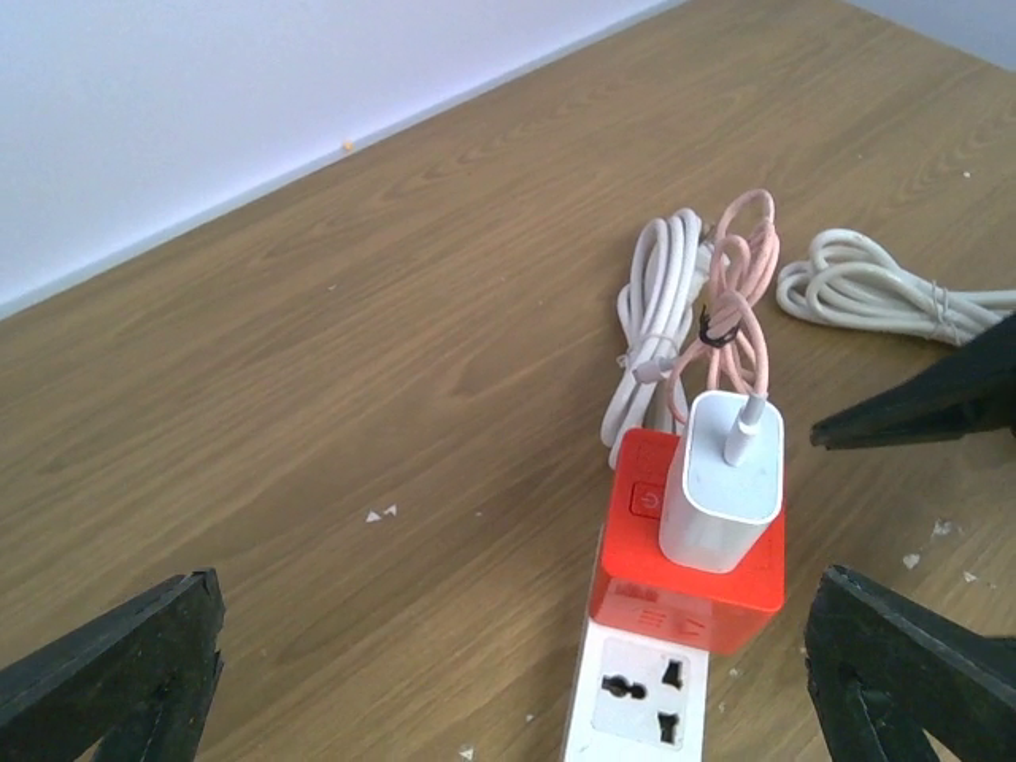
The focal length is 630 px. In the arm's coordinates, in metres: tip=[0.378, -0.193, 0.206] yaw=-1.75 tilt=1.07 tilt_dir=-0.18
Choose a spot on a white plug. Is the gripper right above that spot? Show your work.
White plug: pixel (721, 507)
Going straight down, the gripper lands at: (516, 747)
Error right in the image ~ 0.058 m
Error up in the image ~ 0.044 m
Image right, in the arm's axes = (cos(yaw), sin(yaw)) = (cos(-1.75), sin(-1.75)) = (-0.178, -0.984)
Image up, in the arm's axes = (-sin(yaw), cos(yaw)) = (0.984, -0.178)
Move = error right * image right + error up * image up = 0.058 * (-0.178, -0.984) + 0.044 * (0.984, -0.178) = (0.033, -0.065) m
Goal = tip + move = (0.378, -0.193) + (0.033, -0.065) = (0.411, -0.258) m
Distance to move = sqrt(0.033**2 + (-0.065)**2) = 0.073 m
Lined up (within 0.02 m)? 0.073 >= 0.02, so no
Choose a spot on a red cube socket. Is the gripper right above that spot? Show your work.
Red cube socket: pixel (651, 596)
Going straight down, the gripper lands at: (516, 747)
Error right in the image ~ 0.046 m
Error up in the image ~ 0.036 m
Image right, in the arm's axes = (cos(yaw), sin(yaw)) = (cos(-1.75), sin(-1.75)) = (-0.178, -0.984)
Image up, in the arm's axes = (-sin(yaw), cos(yaw)) = (0.984, -0.178)
Move = error right * image right + error up * image up = 0.046 * (-0.178, -0.984) + 0.036 * (0.984, -0.178) = (0.027, -0.052) m
Goal = tip + move = (0.378, -0.193) + (0.027, -0.052) = (0.405, -0.245) m
Distance to move = sqrt(0.027**2 + (-0.052)**2) = 0.059 m
Lined up (within 0.02 m)? 0.059 >= 0.02, so no
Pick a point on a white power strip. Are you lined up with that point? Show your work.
White power strip: pixel (640, 686)
Going straight down, the gripper lands at: (516, 747)
Error right in the image ~ 0.049 m
Error up in the image ~ 0.017 m
Image right, in the arm's axes = (cos(yaw), sin(yaw)) = (cos(-1.75), sin(-1.75)) = (-0.178, -0.984)
Image up, in the arm's axes = (-sin(yaw), cos(yaw)) = (0.984, -0.178)
Move = error right * image right + error up * image up = 0.049 * (-0.178, -0.984) + 0.017 * (0.984, -0.178) = (0.008, -0.051) m
Goal = tip + move = (0.378, -0.193) + (0.008, -0.051) = (0.386, -0.244) m
Distance to move = sqrt(0.008**2 + (-0.051)**2) = 0.052 m
Lined up (within 0.02 m)? 0.052 >= 0.02, so no
